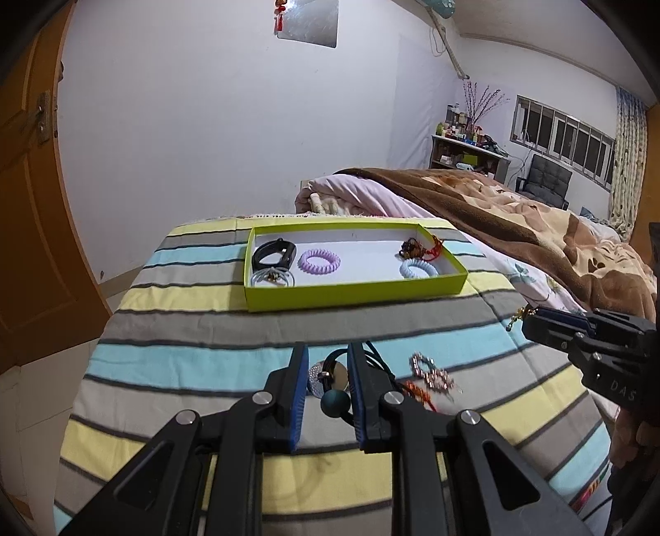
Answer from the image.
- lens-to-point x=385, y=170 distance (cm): 75
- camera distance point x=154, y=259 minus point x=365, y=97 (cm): -100
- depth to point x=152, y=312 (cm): 25
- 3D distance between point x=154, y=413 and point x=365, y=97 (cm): 184
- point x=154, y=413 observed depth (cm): 16
